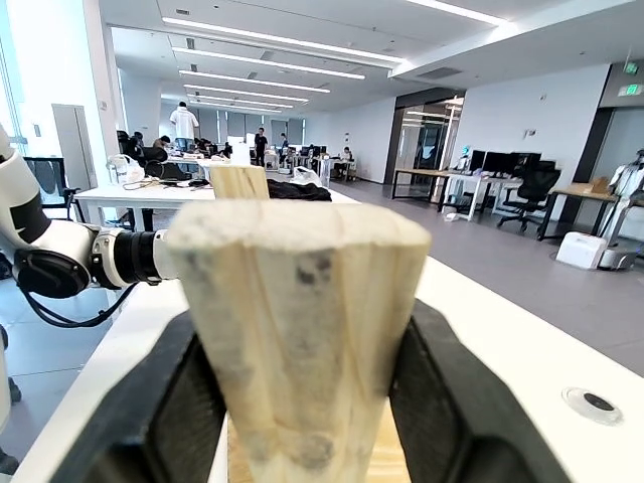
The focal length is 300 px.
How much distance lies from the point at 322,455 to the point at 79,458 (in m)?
0.05

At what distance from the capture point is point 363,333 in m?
0.07

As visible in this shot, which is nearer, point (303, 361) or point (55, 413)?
point (303, 361)

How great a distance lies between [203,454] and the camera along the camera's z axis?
0.213 ft

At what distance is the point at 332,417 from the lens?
7.4 centimetres

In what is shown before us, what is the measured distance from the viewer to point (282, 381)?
0.223ft

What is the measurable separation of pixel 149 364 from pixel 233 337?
0.02 m

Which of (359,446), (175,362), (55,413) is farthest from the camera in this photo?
(55,413)

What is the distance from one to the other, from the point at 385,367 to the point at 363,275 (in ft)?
0.09

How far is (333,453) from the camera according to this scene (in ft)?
0.26

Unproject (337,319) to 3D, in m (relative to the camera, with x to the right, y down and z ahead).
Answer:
(0.004, 0.010, 0.063)

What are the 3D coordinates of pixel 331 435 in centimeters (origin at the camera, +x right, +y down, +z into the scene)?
(0.4, 4.1, 7.6)

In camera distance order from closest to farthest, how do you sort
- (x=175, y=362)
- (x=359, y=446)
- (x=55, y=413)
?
1. (x=175, y=362)
2. (x=359, y=446)
3. (x=55, y=413)

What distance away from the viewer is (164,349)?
0.06m

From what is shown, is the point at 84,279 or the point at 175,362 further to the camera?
the point at 84,279

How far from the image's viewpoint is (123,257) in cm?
35.0

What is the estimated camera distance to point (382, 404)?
0.258ft

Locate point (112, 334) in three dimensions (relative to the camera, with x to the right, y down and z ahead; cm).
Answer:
(-25.8, 8.3, 38.8)

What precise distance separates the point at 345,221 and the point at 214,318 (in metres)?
0.03

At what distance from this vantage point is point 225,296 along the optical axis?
0.06 meters

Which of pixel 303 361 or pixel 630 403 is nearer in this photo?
pixel 303 361

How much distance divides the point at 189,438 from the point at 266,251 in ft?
0.13
